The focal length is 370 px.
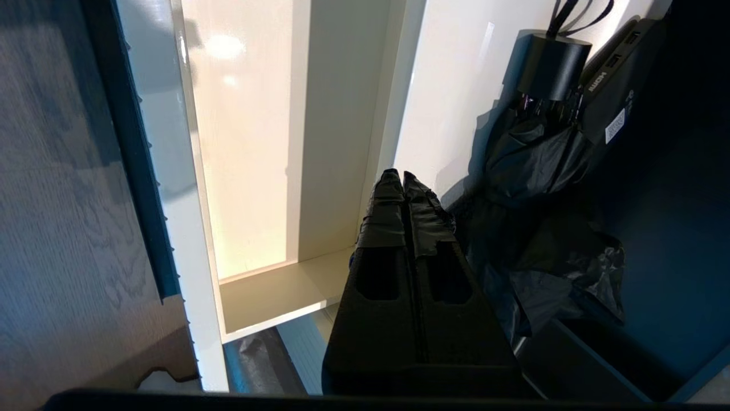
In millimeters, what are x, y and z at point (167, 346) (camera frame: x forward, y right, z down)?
(793, -435, 305)

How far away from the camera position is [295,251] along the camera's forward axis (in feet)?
1.42

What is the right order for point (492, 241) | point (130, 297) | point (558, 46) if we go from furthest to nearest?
point (130, 297)
point (492, 241)
point (558, 46)

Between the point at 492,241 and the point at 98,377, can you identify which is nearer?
the point at 492,241

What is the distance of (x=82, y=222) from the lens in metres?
0.57

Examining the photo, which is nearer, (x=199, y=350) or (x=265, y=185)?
(x=199, y=350)

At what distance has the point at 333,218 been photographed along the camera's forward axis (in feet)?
1.42

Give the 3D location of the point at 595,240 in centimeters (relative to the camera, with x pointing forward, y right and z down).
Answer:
(24.9, 15.6, 2.3)

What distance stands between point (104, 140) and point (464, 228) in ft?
1.70

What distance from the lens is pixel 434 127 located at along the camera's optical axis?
0.26 metres

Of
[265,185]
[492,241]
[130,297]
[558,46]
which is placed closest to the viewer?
[558,46]

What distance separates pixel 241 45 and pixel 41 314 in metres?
0.63

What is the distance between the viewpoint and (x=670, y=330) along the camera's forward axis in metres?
0.47

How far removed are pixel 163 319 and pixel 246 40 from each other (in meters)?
0.68

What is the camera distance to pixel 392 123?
244mm

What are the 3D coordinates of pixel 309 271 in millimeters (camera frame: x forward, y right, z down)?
(437, -68, 77)

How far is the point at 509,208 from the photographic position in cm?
29.0

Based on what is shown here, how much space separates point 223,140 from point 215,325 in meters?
0.15

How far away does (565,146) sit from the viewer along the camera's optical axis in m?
0.27

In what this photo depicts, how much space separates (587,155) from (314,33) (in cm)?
23.5

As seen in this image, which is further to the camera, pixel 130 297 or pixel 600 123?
pixel 130 297

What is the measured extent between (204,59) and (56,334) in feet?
2.14

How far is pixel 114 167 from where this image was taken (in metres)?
0.55
